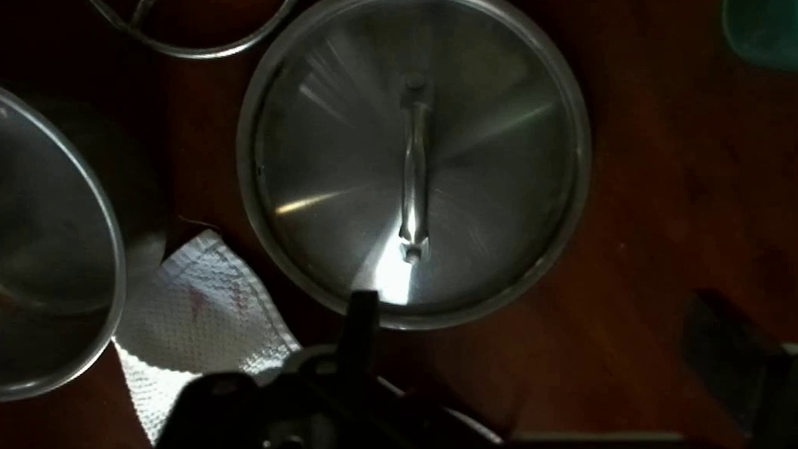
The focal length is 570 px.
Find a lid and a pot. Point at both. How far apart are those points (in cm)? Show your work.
Lid: at (493, 173), depth ≈ 31.6 cm
Pot: at (15, 181), depth ≈ 31.5 cm
Gap across the image ≈ 26.6 cm
Depth gap = 31.6 − 31.5 = 0.1 cm
Total distance = √(gap across the image² + depth gap²) = √(26.6² + 0.1²) = 26.6 cm
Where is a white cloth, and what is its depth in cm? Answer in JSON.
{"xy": [200, 313], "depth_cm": 34.4}
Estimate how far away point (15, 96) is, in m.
0.233
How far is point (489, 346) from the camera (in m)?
0.355
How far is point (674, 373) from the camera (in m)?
0.361
